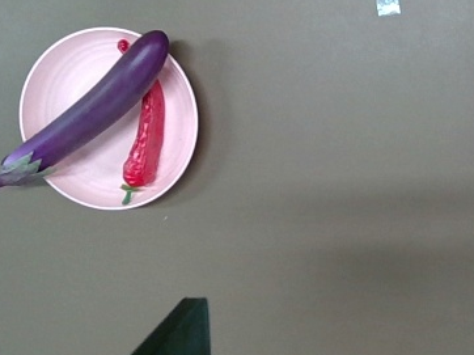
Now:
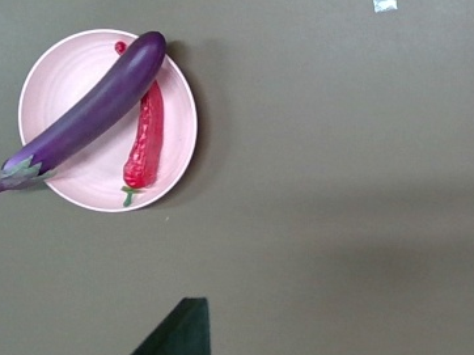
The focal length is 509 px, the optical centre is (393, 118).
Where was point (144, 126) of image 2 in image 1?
[145, 125]
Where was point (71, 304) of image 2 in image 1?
[67, 301]
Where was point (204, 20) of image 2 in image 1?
[208, 20]
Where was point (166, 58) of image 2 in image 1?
[169, 57]
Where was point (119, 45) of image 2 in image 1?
[122, 43]
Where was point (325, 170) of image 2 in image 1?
[325, 173]
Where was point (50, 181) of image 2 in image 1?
[49, 178]
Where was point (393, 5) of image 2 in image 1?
[396, 10]
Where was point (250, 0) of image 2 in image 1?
[254, 1]
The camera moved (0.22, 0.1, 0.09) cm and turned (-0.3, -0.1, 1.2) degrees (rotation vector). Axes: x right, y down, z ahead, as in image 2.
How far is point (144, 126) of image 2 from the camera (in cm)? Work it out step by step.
In image 1: (145, 125)
Lens distortion: small
Corrected for the turn = (145, 125) rotated by (0.3, 0.1, -1.2) degrees = (146, 128)
Parallax in x = 146 - 144 = 2 px, too small to triangulate
Depth by eye: about 54.2 cm
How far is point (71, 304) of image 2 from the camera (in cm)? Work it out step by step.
In image 1: (67, 301)
Lens distortion: small
Corrected for the turn = (67, 301) rotated by (0.3, 0.1, -1.2) degrees = (73, 305)
Parallax in x = 73 - 71 = 2 px, too small to triangulate
Depth by eye: about 59.1 cm
